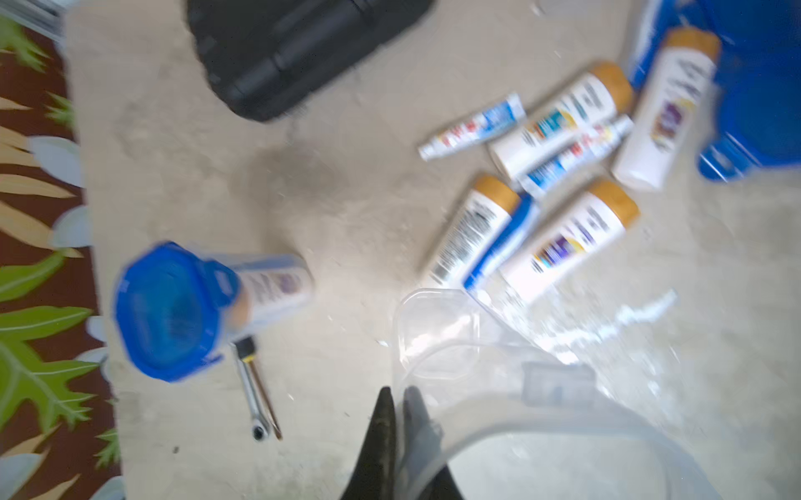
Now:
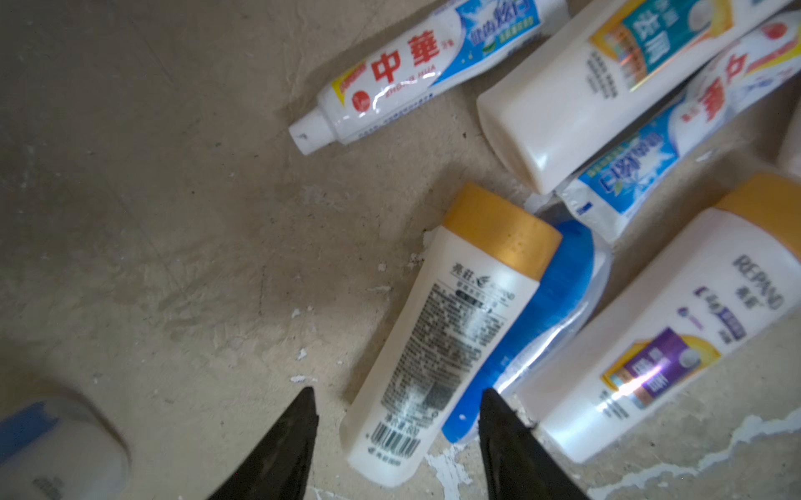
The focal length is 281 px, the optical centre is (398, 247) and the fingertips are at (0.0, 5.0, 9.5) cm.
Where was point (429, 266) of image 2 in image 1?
[464, 203]
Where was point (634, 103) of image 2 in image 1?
[543, 149]
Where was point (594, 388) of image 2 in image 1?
[528, 258]
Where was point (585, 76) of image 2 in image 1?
[523, 138]
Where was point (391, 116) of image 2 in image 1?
[458, 149]
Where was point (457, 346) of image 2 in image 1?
[474, 234]
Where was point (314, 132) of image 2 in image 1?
[429, 152]
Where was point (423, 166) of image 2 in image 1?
[467, 169]
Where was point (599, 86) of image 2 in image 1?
[528, 142]
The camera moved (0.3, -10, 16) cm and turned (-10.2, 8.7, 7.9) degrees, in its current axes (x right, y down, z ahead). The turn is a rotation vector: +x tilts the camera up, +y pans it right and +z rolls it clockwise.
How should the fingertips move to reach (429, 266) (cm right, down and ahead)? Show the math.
In image 1: (464, 203)
Lens distortion: small, but non-square pixels can throw off triangulation
Estimated depth ≈ 10.8 cm
Right of the camera = (x − centre x) × depth / focal length = (429 − 398) × 10.8 / 281 = 1.2 cm
Down from the camera = (y − centre y) × depth / focal length = (266 − 247) × 10.8 / 281 = 0.7 cm
Offset = (right, down, depth) − fingertips = (1.2, 0.7, 10.8) − (0.0, 5.0, 9.5) = (1.2, -4.3, 1.3) cm
Between the fingers? no
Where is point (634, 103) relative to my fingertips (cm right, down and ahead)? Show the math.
In image 1: (543, 149)
Lens distortion: small
Without the rotation = (543, 149) rotated by (10.2, -8.7, -7.9) degrees = (484, 80)
Parallax in x = 484 − 634 = -150 px
Pixels from centre = 484 − 398 = 86 px
Depth = (focal length × move right − pixels from centre × move ahead) / parallax = (281 × 0.3 − 86 × 16) / (-150) = (84.3 − 1376) / (-150) = -1291.7 / (-150) = 8.6 cm
Right of the camera ≈ 7.2 cm
Down from the camera ≈ -4.1 cm
Offset = (right, down, depth) − fingertips = (7.2, -4.1, 8.6) − (0.0, 5.0, 9.5) = (7.2, -9.1, -0.9) cm
Between the fingers? no
